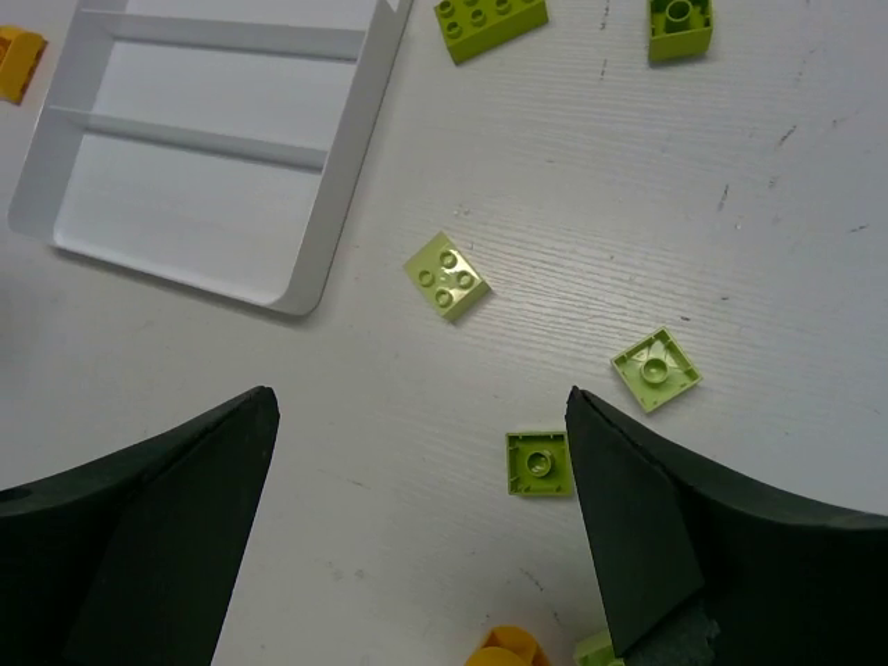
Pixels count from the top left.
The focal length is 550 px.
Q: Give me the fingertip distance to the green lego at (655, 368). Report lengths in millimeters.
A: I estimate 166 mm.
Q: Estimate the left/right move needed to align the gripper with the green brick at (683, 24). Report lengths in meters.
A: Best guess: 0.13 m to the right.
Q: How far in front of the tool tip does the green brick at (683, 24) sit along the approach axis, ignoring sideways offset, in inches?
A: 9 in.
